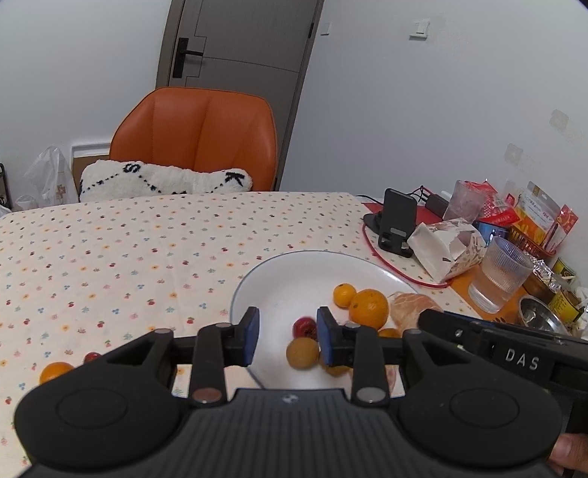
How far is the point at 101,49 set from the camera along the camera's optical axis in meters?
0.954

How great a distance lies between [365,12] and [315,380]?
157.0 centimetres

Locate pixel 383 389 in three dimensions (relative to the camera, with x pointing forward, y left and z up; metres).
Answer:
(0.062, -0.023, -0.038)

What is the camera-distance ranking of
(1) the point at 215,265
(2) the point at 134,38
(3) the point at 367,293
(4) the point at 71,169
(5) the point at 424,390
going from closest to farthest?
(5) the point at 424,390
(3) the point at 367,293
(1) the point at 215,265
(2) the point at 134,38
(4) the point at 71,169

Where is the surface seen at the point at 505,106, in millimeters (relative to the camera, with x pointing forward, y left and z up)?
(617, -669, 423)

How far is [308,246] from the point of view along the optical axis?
0.396 m

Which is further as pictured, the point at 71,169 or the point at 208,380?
the point at 71,169

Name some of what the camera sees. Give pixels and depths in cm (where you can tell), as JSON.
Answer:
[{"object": "wrapped grapefruit", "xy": [412, 306]}, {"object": "orange chair", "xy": [196, 139], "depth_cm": 72.8}, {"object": "small red fruit", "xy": [91, 358]}, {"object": "black phone stand", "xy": [395, 222], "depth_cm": 45.2}, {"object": "small mandarin", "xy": [344, 295], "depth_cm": 28.6}, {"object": "yellow-brown round fruit", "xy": [302, 352], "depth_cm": 21.2}]

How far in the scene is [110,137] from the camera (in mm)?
1275

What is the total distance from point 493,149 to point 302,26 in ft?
4.485

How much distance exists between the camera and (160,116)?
671mm

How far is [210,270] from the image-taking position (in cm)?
30.9

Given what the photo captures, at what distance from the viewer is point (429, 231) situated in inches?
15.40

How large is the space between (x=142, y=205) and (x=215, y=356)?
38.9 cm

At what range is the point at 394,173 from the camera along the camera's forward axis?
1092 millimetres

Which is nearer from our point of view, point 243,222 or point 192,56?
point 243,222

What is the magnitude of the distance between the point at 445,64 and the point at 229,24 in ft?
3.798

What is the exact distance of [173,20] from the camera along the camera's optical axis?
104.6 centimetres
